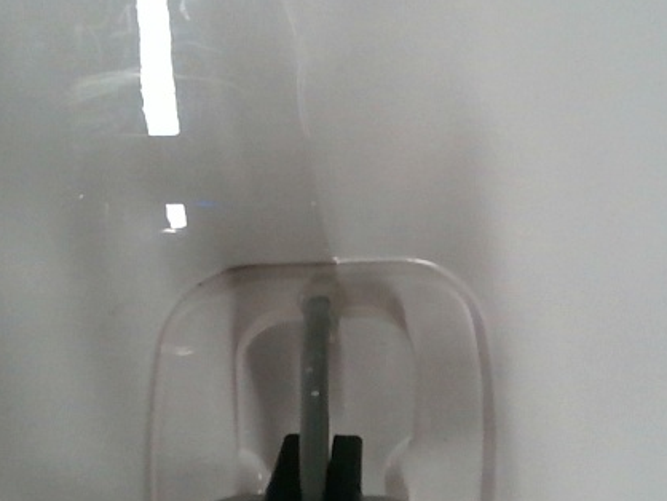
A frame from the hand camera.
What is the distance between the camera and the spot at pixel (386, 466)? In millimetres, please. About 166 millimetres.
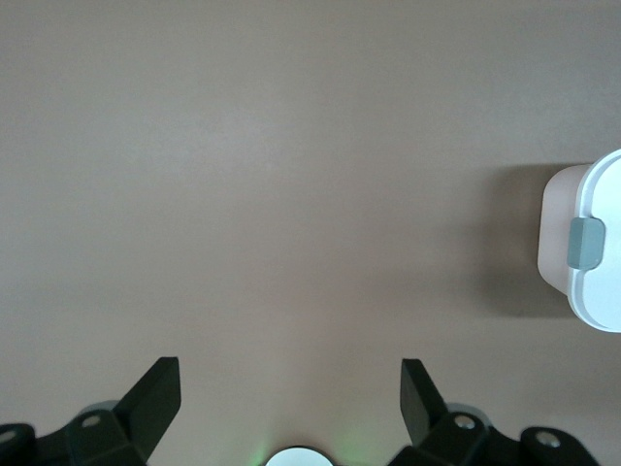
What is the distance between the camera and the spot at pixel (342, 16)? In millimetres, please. About 579 millimetres.
